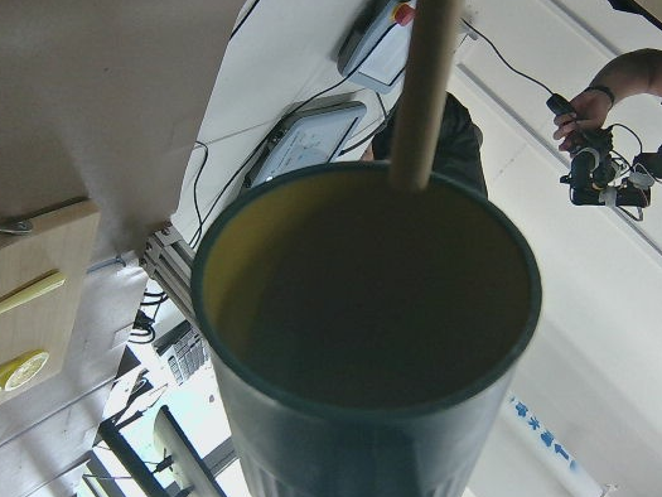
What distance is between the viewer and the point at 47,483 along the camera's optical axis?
1.197 metres

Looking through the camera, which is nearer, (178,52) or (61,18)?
(61,18)

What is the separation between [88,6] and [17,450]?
795 millimetres

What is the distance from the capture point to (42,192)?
0.471 meters

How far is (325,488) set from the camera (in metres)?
0.124

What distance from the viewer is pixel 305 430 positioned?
112mm

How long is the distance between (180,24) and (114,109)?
3.33 inches

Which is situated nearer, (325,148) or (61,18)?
(61,18)

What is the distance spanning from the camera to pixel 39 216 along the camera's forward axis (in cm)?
49.0

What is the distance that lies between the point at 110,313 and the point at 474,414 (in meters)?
0.712

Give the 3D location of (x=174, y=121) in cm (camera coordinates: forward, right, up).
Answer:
(52.6, -14.1, 11.4)

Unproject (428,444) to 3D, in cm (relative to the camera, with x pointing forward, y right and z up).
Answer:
(11.4, 1.9, -3.8)

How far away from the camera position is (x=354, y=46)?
861 millimetres

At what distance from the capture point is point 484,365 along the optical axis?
6.09 inches

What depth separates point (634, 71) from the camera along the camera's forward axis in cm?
124.0

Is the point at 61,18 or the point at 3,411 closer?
the point at 61,18

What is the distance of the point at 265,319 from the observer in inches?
6.88

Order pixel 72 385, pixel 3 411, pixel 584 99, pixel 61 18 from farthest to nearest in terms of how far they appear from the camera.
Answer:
pixel 584 99, pixel 72 385, pixel 3 411, pixel 61 18

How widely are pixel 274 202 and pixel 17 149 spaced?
336 millimetres

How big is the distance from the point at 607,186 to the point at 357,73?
0.474m

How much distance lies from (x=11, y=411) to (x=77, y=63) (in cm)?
57.6

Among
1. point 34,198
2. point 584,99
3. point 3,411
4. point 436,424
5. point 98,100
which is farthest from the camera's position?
point 584,99

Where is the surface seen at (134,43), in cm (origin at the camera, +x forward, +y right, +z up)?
(41.5, -14.0, 14.6)
